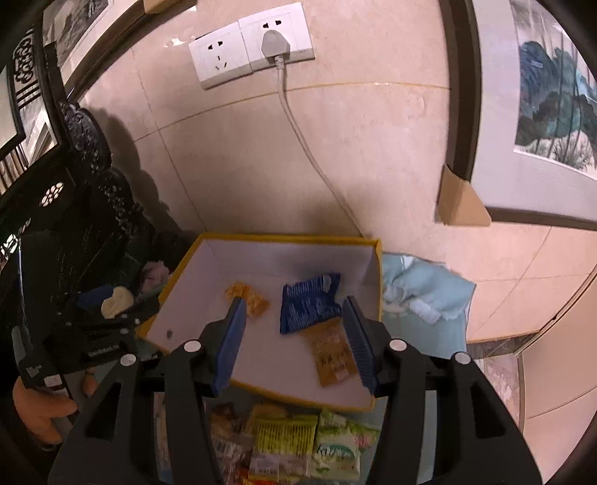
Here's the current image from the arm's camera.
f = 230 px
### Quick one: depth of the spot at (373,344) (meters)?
Approx. 0.078 meters

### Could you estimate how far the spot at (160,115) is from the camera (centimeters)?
Approx. 30.5 centimeters

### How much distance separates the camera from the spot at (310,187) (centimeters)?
Approx. 36.3 centimeters

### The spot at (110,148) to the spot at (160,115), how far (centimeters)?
Approx. 21.2 centimeters

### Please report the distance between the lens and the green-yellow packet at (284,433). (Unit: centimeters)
Approx. 21.2 centimeters

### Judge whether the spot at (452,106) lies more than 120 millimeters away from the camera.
Yes

